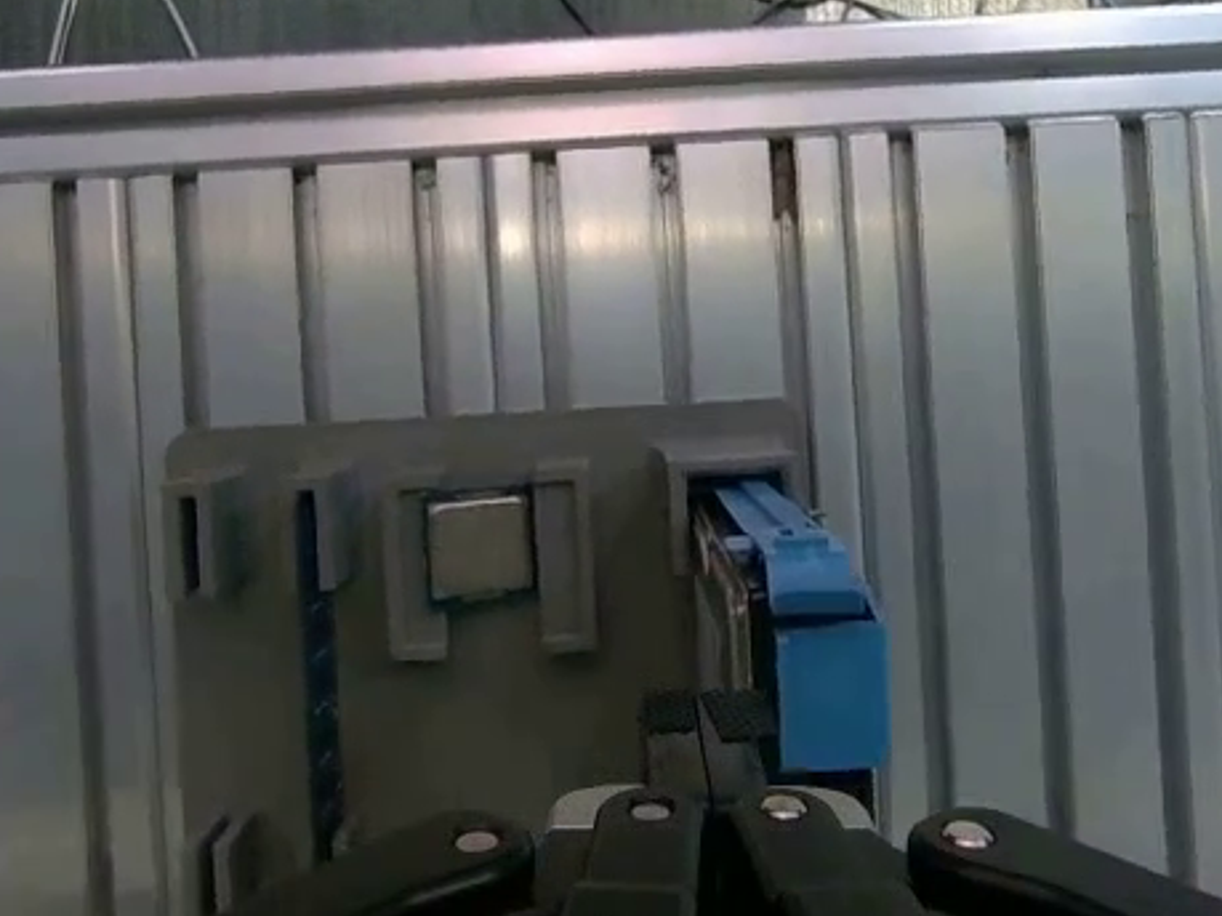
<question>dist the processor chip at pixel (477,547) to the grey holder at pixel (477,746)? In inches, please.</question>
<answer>About 2.6 inches apart.</answer>
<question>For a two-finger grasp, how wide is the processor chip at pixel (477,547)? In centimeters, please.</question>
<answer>Roughly 3.1 centimeters.</answer>
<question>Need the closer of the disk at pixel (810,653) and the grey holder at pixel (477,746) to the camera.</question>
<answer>Going with the disk.</answer>
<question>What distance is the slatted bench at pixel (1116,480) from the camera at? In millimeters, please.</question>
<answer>I'd estimate 356 millimeters.</answer>
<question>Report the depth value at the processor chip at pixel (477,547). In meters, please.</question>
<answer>Looks like 0.332 meters.</answer>
